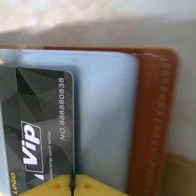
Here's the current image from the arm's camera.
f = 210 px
depth from camera for the card holder near (155, 117)
Give it in mm. Format: JSON
Answer:
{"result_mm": 82}
Let me know the depth of the black card near (38, 124). Give it in mm. Format: JSON
Answer:
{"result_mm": 94}
So how far away from us is point (66, 90) in this picture in mm? Format: JSON
Answer:
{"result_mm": 83}
From the camera, how far is point (100, 101) in mm? Format: JSON
Answer:
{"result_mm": 82}
what is distance of point (104, 46) to the camera
Give it in mm. Format: JSON
Answer:
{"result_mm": 101}
So how far is the black card near (38, 124) from the card holder near (155, 117) in mm? Format: JSON
Answer:
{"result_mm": 52}
point (114, 135) further than 30 millimeters from cam
Format: JSON
Answer:
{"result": true}
Work out how far point (184, 161) is from the camera's viewpoint. Give it in mm. Format: JSON
Answer:
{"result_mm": 91}
